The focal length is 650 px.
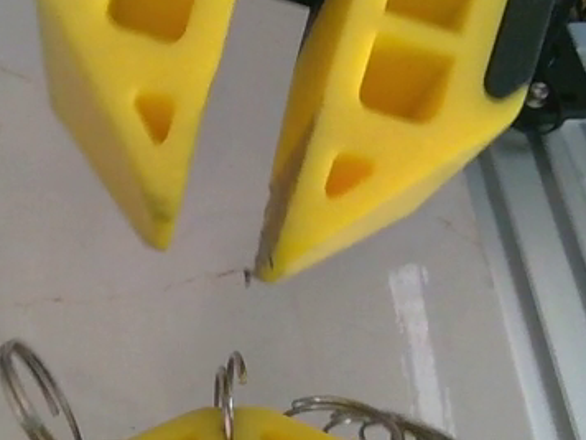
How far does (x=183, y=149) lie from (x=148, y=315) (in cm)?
20.8

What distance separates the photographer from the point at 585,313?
305 mm

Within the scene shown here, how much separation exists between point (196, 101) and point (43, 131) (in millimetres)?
261

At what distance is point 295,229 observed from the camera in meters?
0.083

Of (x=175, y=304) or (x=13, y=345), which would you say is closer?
(x=13, y=345)

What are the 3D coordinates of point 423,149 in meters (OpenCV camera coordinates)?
(0.017, -0.009, 0.085)

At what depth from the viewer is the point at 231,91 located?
340 millimetres

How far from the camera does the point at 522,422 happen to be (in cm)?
27.7

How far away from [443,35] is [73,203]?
24.3 cm

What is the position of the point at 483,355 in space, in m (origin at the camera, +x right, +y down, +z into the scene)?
(0.081, 0.058, 0.289)

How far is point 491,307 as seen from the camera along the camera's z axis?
0.984 feet

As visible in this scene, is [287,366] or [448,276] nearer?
[287,366]

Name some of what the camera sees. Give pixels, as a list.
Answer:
- keyring (224,384)

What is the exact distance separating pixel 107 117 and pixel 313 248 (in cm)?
3.1

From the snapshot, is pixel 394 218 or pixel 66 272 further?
pixel 66 272

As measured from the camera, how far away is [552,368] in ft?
0.952

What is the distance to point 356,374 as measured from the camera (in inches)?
10.84

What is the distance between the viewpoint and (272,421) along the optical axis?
8.5 centimetres
